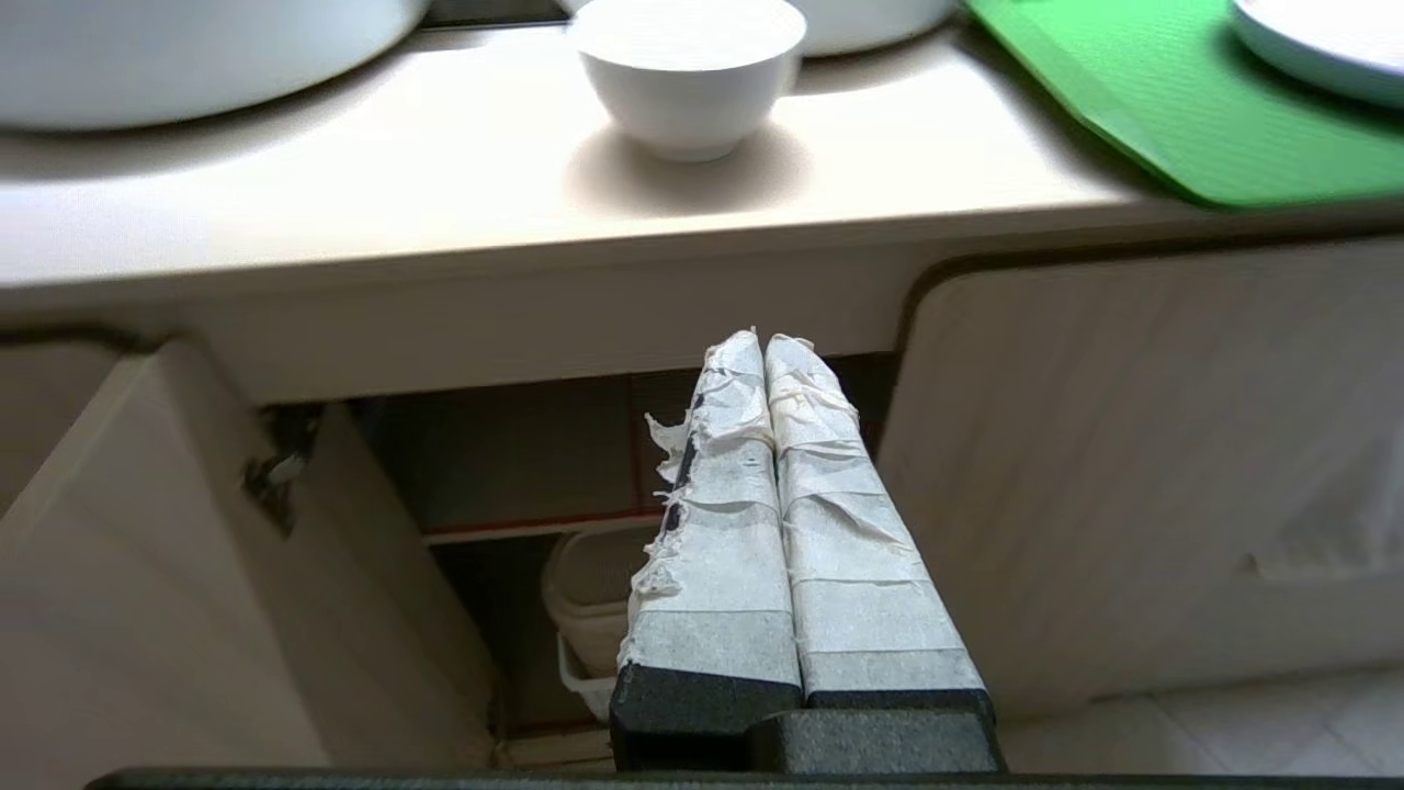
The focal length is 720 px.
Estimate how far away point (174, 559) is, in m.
0.352
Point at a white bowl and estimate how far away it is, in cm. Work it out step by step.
Pixel: (680, 97)
Edge pixels: (591, 81), (792, 81)
Apparent span = 792 - 591 = 201 px
Physical span ≈ 9.6 cm
Depth = focal length × physical span / apparent span = 720 × 9.6 / 201 = 34.4 cm
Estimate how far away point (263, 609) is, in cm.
42.3
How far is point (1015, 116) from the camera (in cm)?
41.0
